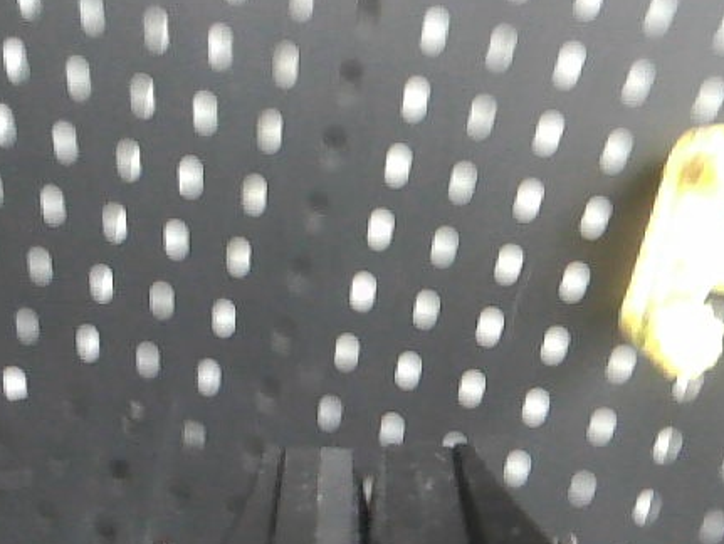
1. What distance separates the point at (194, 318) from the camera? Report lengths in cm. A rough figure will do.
21 centimetres
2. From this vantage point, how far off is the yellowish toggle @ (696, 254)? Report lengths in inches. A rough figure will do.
7 inches
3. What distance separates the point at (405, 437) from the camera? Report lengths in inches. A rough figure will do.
8 inches
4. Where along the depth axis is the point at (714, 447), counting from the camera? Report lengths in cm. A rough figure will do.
20 centimetres
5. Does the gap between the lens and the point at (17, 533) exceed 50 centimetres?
nope
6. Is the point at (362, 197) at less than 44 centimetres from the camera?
yep
